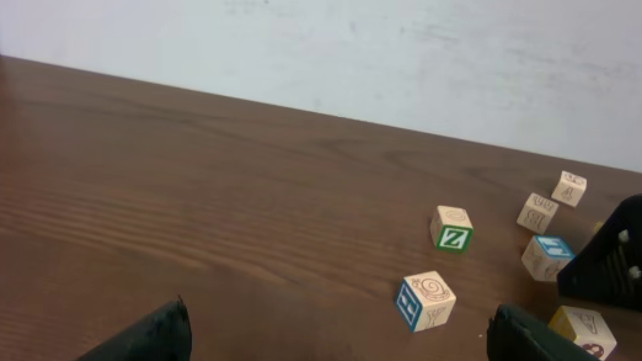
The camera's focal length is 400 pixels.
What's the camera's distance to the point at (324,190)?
0.434 meters

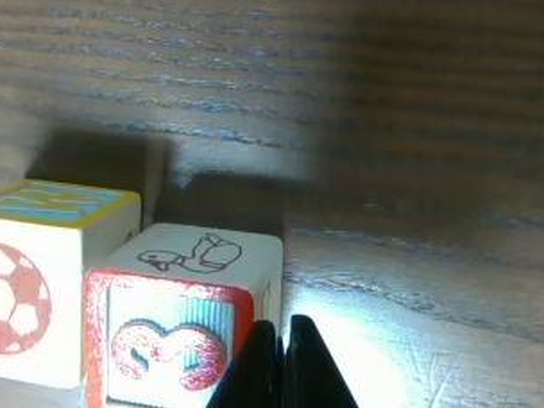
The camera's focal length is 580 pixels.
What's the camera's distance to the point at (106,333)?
0.102 meters

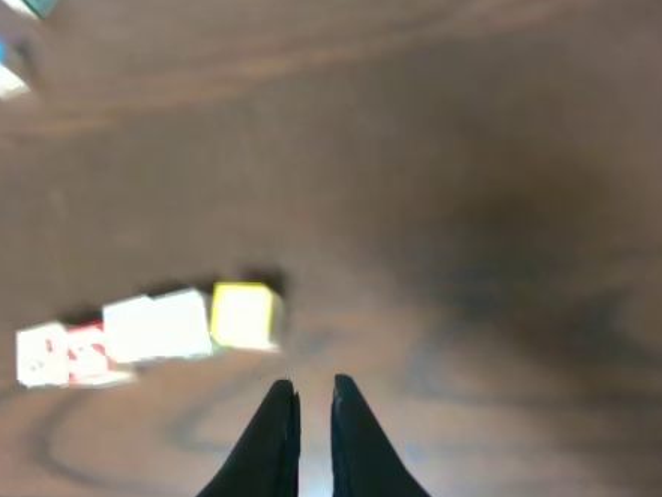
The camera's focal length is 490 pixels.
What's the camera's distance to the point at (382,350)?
0.276 meters

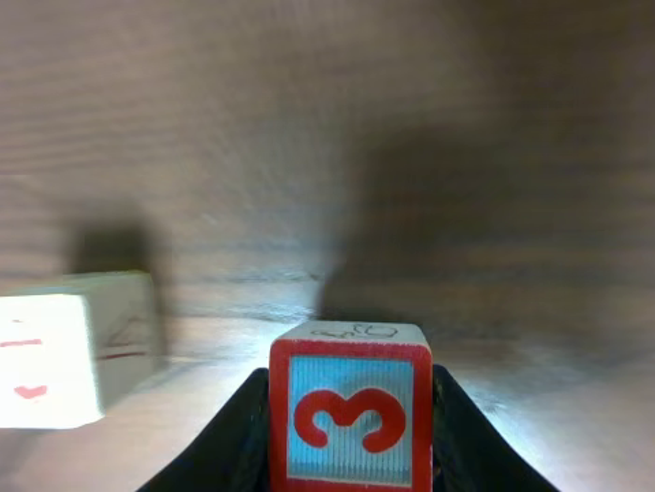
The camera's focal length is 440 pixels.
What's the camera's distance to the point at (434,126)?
0.106 meters

